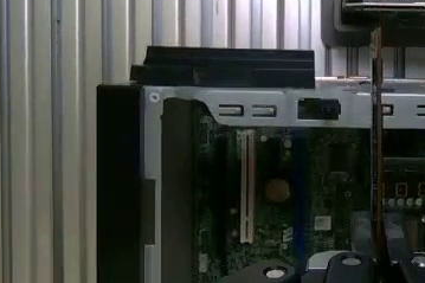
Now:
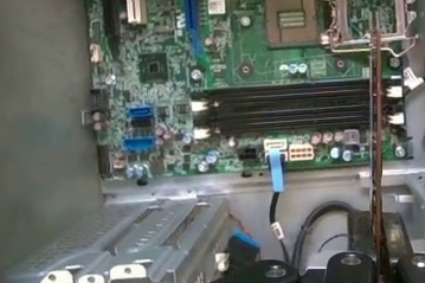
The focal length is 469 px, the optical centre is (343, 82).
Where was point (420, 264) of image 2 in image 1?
on the gripper
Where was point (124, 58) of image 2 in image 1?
[229, 266]
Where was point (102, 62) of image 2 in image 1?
[207, 271]
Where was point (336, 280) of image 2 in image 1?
on the gripper
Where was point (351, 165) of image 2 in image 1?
out of view
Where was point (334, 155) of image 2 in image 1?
out of view
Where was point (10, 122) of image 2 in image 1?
out of view
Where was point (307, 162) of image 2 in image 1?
out of view
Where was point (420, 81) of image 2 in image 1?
out of view
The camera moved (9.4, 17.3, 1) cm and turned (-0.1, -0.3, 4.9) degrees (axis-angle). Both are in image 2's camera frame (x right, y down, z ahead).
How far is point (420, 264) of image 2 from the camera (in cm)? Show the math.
Same point in image 1: it moves with the camera, so can't triangulate
Estimated depth ≈ 11.6 cm
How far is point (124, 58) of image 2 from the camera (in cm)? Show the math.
Same point in image 1: (229, 266)
Lens distortion: small
With the camera's turn undone = (229, 266) rotated by (0.1, 0.3, -4.9) degrees = (248, 274)
Shift in y = 274 - 58 = 216 px
Pixels from centre = 274 - 82 = 192 px
Depth = (focal length × move down - pixels from centre × move ahead) / shift = (469 × 17.3 - 192 × 1) / 216 = (8113.7 - 192) / 216 = 7921.7 / 216 = 36.7 cm
